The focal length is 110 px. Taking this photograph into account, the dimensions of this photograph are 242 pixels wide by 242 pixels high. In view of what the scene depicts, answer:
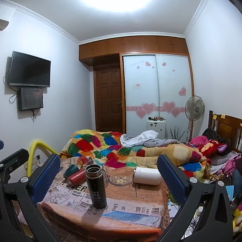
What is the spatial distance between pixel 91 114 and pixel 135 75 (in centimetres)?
170.2

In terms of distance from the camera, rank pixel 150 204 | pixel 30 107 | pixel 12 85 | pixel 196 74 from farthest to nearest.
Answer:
pixel 196 74 > pixel 30 107 > pixel 12 85 > pixel 150 204

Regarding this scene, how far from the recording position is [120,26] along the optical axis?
69.37 inches

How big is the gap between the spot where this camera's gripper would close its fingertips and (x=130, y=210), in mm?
406

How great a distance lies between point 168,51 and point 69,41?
2.171 meters

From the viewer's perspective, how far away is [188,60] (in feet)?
6.503

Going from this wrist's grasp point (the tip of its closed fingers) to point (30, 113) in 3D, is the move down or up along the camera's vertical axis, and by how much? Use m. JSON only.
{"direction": "up", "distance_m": 0.146}

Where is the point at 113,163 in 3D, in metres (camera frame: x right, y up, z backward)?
(-0.053, -0.337, -0.884)

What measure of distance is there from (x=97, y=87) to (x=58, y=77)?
4.739 ft

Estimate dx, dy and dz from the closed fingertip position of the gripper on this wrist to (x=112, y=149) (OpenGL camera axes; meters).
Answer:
(-0.068, -0.247, -0.995)

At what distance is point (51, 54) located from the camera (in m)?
1.458

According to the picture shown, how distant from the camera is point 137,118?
2444 mm

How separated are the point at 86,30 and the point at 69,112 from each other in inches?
71.33

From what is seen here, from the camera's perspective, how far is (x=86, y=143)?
1076mm

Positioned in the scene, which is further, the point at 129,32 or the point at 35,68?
the point at 129,32

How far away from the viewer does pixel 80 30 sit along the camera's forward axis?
5.771 ft

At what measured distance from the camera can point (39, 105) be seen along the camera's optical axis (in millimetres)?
1287

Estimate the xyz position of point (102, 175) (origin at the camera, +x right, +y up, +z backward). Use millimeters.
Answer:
(-60, -186, -356)

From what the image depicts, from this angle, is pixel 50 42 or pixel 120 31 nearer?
pixel 50 42

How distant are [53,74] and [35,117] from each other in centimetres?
83.1

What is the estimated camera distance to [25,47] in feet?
2.937

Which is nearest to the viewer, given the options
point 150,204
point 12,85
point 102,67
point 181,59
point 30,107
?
point 150,204

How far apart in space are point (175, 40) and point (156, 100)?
152.7cm

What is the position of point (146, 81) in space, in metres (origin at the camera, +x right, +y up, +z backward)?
(0.545, 0.811, -2.281)

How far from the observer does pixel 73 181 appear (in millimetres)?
488

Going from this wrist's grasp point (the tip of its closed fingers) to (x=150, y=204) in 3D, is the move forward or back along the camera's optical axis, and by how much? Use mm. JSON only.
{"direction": "forward", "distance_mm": 260}

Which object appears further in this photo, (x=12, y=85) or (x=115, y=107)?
(x=115, y=107)
